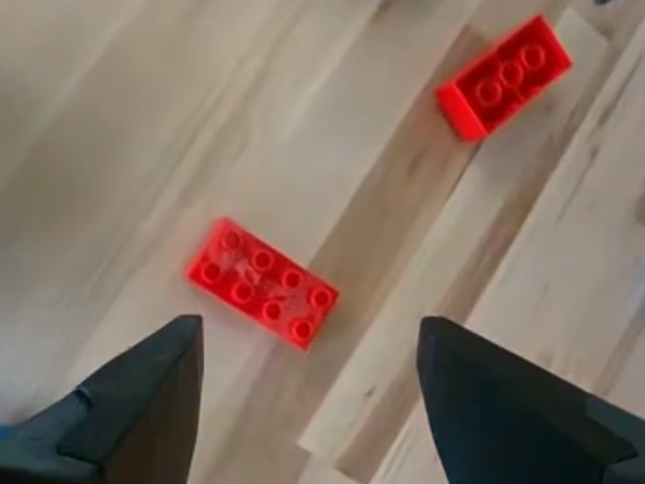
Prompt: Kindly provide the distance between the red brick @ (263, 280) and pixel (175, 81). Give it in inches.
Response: 3.9 in

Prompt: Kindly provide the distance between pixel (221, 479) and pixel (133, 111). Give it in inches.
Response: 6.9 in

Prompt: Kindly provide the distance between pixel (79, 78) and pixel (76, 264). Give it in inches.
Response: 3.3 in

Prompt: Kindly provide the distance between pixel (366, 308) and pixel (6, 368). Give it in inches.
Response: 6.6 in

